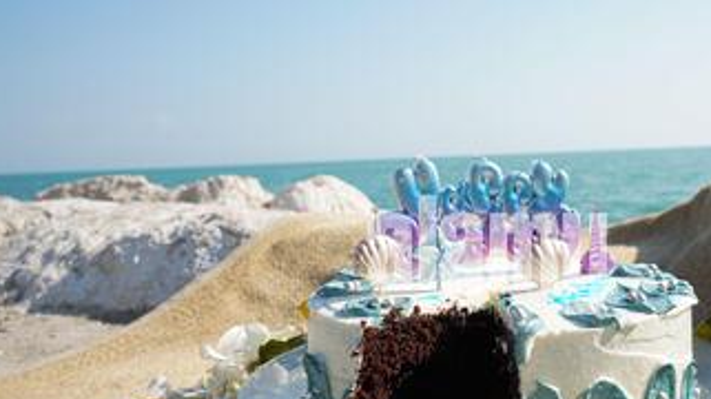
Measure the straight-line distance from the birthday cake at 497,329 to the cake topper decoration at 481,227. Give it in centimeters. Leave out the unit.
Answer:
12
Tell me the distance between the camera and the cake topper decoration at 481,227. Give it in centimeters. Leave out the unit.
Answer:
91
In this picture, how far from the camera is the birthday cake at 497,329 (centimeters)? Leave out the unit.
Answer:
81
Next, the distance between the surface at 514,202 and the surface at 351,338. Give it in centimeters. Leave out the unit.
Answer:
18
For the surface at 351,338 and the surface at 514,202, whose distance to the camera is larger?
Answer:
surface at 514,202
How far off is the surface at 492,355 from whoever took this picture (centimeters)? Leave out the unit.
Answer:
80
